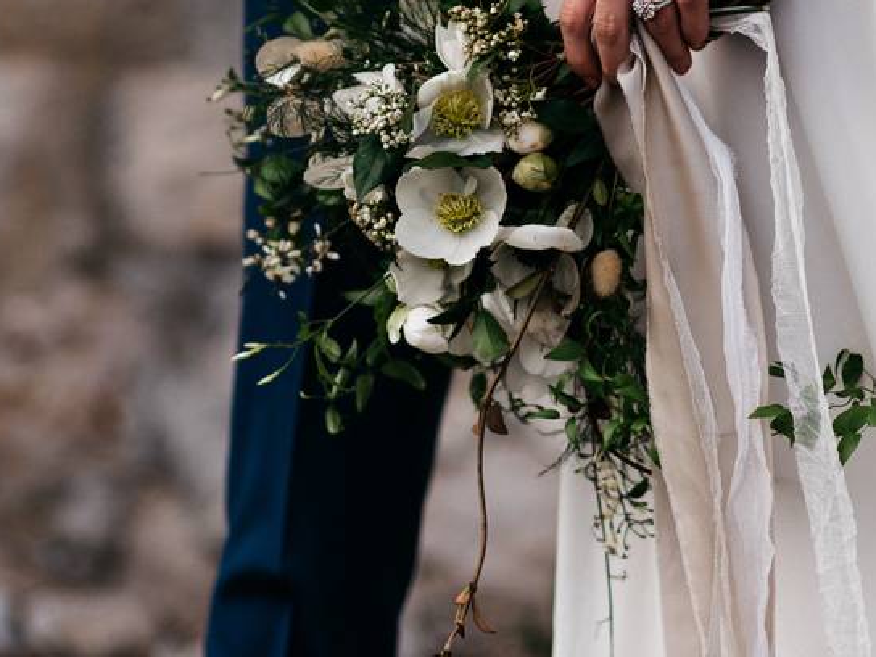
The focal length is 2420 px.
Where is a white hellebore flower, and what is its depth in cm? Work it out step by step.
Pixel: (454, 103)
Edge pixels: (453, 24), (459, 155)
Apparent size = √((459 - 453)² + (155 - 24)²) = 131 px
True size ≈ 8.2 cm
Depth = focal length · true size / apparent size = 2420 · 8.2 / 131 = 151.5 cm
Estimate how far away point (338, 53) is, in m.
1.605
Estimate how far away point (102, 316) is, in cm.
233.1
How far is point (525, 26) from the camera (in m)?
1.537
